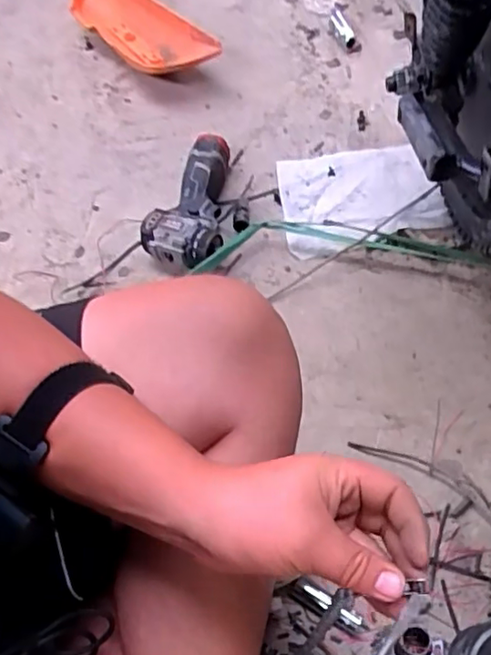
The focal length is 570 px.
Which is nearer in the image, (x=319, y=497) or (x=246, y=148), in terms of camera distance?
(x=319, y=497)

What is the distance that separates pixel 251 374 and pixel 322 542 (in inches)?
6.26

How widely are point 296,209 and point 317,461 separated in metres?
0.573

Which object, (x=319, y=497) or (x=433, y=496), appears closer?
(x=319, y=497)

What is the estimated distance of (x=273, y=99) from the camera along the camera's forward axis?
3.118 feet

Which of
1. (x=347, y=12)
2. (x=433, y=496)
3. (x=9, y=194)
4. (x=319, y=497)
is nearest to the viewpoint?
(x=319, y=497)

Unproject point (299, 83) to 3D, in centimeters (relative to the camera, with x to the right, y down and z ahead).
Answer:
(8.6, -35.6, 95.6)

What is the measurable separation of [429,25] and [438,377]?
0.353 metres

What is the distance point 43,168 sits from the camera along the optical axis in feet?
3.102

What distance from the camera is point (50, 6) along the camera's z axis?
3.558ft

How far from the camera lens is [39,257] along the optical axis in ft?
2.843

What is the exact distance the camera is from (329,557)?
0.279 meters

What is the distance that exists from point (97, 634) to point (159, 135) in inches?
28.43

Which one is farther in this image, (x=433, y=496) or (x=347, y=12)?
(x=347, y=12)

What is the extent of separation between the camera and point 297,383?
433 millimetres

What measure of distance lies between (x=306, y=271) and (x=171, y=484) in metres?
0.510

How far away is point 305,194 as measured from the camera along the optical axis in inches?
32.89

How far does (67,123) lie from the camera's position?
98.2 cm

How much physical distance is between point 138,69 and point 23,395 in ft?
2.591

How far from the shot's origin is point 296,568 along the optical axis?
0.922ft

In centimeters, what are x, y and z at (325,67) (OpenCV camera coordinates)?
(12.7, -38.1, 96.1)

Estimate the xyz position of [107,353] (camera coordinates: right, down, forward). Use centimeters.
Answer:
(-9.2, 2.1, 39.8)

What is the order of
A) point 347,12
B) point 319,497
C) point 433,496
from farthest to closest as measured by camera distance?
1. point 347,12
2. point 433,496
3. point 319,497
